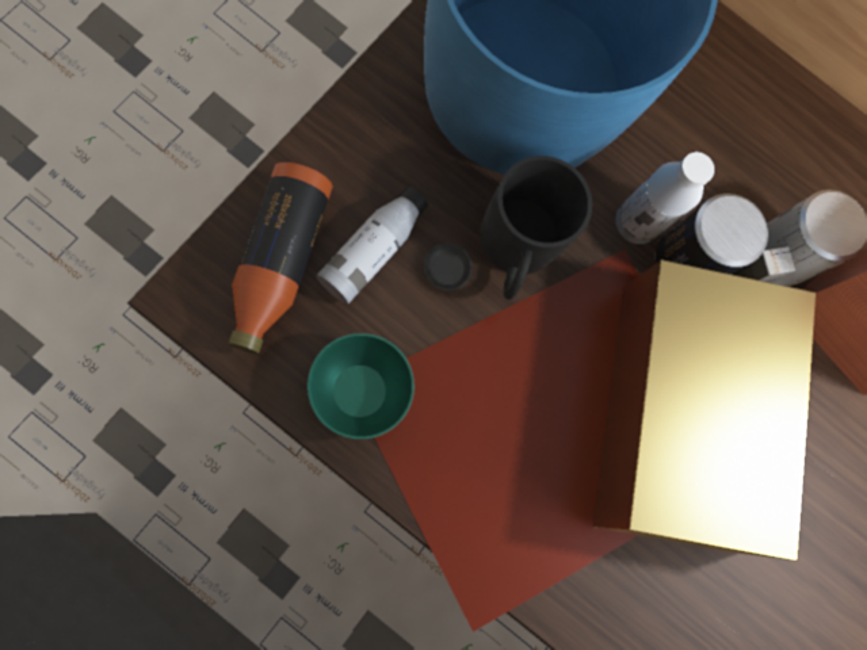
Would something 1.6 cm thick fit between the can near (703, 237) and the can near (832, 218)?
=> Yep.
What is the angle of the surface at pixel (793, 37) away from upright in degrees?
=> 0°.
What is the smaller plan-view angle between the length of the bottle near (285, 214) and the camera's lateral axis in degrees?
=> 74°.
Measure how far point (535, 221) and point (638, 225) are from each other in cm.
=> 10.7 cm.
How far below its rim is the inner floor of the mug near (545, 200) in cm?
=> 10.1 cm.
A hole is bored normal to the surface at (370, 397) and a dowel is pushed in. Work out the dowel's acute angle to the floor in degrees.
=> 90°.
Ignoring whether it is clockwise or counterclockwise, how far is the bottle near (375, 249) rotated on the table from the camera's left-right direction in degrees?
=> 50°.
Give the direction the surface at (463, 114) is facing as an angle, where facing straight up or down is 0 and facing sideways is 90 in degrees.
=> 86°.
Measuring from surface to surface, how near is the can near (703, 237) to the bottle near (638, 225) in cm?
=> 0.5 cm.
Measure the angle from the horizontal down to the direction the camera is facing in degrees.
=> 76°.
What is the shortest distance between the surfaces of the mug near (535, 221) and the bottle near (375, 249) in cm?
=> 5.9 cm.
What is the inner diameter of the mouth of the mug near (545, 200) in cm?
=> 8.3 cm.
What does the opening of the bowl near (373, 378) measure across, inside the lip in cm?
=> 9.7 cm.
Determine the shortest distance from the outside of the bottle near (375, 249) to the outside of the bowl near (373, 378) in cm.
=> 3.9 cm.
